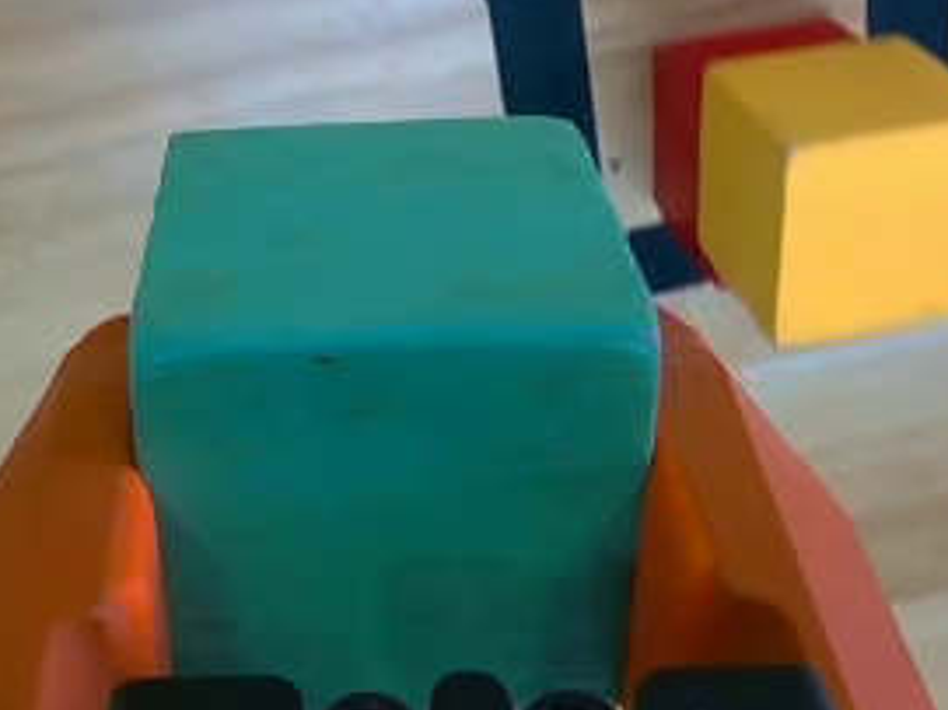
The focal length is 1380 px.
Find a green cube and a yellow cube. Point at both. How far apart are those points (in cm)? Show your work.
Green cube: at (390, 379), depth ≈ 10.6 cm
Yellow cube: at (862, 180), depth ≈ 22.9 cm
Gap in the image plane ≈ 9.1 cm
Depth gap = 22.9 − 10.6 = 12.3 cm
Distance = √(gap in the image plane² + depth gap²) = √(9.1² + 12.3²) = 15.3 cm
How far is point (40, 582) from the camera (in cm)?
10.1
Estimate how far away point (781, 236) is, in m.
0.23
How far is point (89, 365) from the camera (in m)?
0.13
